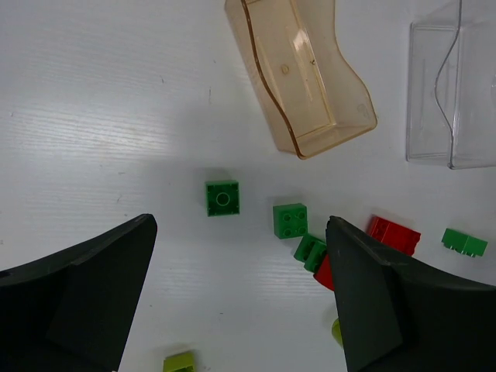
From the viewpoint of this photo, the red brick near x=322, y=273 is 284mm away.
From the viewpoint of this photo, the orange-tan bin near x=329, y=139 is 287mm away.
To be in line with the red brick near x=322, y=273, the fingertips should slide 76mm to the right.
I need to move sideways to line up with the orange-tan bin near x=329, y=139, and the move is 82mm to the right.
